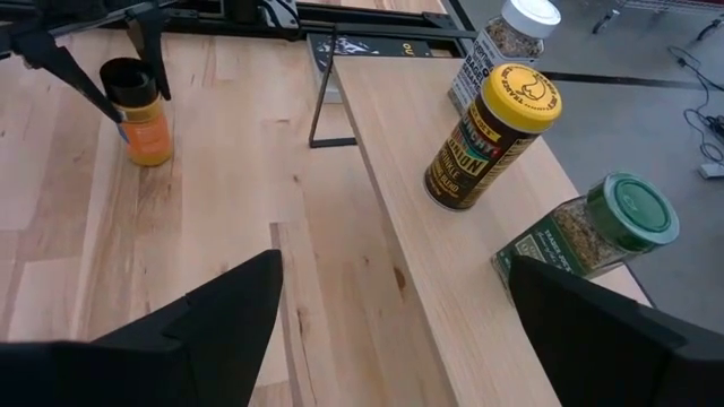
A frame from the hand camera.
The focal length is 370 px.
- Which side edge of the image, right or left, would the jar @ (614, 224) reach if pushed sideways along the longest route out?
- left
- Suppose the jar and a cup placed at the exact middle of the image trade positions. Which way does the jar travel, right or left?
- left
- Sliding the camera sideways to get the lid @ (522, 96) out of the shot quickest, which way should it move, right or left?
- left
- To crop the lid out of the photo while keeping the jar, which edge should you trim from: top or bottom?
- top
